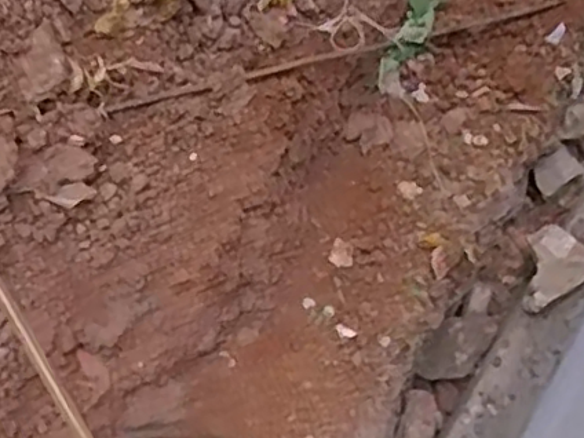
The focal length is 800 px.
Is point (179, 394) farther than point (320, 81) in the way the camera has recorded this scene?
No

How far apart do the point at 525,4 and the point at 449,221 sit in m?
0.448

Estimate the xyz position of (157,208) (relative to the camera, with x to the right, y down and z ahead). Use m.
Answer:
(-0.187, -0.014, 1.090)

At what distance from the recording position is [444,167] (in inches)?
58.89

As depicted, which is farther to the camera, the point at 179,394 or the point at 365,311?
the point at 365,311

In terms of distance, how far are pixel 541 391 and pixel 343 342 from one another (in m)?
0.426

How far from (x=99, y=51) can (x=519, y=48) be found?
850 mm

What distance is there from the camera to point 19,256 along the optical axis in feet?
3.205

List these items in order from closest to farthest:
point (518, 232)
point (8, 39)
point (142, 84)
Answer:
point (8, 39)
point (142, 84)
point (518, 232)

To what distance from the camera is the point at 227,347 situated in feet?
4.164

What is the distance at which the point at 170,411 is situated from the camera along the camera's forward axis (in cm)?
117.3

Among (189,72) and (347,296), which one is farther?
(347,296)

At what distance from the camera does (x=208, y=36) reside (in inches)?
45.68

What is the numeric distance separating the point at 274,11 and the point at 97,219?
0.439m

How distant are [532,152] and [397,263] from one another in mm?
386

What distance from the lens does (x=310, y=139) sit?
4.382 feet

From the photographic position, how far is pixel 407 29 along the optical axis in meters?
1.469

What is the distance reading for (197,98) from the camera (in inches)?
44.57

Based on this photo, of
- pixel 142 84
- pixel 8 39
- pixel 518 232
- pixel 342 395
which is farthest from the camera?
pixel 518 232

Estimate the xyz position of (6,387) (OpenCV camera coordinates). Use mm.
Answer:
(-358, 212, 965)

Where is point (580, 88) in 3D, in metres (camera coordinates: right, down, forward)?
(0.660, -0.302, 1.927)

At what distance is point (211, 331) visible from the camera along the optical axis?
123.0cm

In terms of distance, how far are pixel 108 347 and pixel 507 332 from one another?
3.007 feet
